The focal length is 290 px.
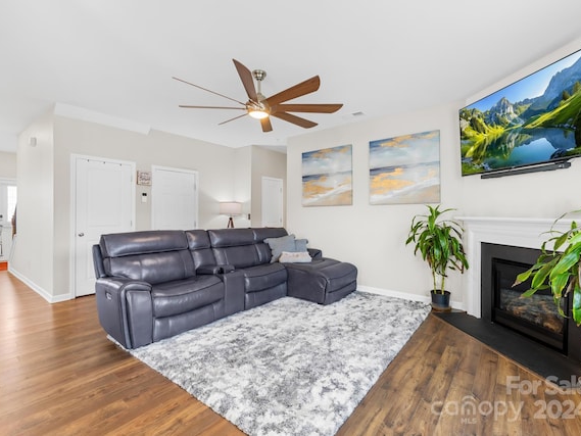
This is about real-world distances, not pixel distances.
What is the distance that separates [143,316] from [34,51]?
2561mm

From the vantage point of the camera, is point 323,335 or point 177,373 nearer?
point 177,373

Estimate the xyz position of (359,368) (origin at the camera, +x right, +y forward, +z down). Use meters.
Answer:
(0.52, 2.15, 1.12)

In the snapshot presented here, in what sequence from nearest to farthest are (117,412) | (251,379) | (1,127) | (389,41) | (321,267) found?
(117,412), (251,379), (389,41), (321,267), (1,127)

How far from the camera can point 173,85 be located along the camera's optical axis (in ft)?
10.4

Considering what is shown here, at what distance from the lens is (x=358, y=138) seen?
14.6 feet

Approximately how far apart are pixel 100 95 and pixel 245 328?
3255mm

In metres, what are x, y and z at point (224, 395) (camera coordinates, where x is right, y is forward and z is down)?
(-0.42, 1.81, 1.13)

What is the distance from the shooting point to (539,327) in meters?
2.60

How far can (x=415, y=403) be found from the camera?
1784mm

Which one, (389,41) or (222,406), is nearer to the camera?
(222,406)

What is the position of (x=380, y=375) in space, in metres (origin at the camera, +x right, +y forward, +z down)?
(0.65, 2.09, 1.14)

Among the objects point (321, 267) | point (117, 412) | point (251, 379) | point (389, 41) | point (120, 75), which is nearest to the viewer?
point (117, 412)

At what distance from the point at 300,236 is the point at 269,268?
1482 mm

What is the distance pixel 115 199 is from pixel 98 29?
2763 mm

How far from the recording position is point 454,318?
10.6 ft

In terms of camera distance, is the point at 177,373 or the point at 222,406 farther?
the point at 177,373

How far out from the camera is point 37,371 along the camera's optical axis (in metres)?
2.09

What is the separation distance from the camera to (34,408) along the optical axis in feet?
5.50

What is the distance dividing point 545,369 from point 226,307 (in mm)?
2794

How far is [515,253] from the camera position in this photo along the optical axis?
111 inches

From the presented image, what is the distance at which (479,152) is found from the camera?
3.20m

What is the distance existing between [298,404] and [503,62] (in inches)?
135
